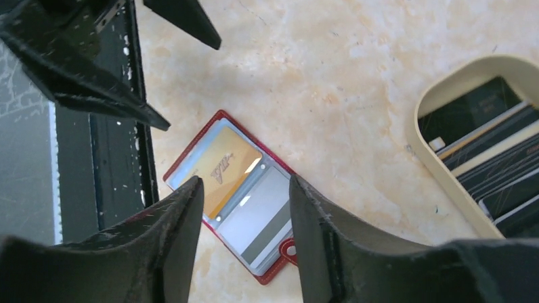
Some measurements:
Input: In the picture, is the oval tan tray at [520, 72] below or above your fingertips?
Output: Above.
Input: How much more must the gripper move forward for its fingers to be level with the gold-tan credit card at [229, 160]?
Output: 4.0 in.
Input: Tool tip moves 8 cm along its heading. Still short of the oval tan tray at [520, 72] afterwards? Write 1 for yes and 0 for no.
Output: 1
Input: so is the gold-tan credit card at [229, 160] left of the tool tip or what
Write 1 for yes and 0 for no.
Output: 1
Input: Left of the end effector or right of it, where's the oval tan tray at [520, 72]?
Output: Right.
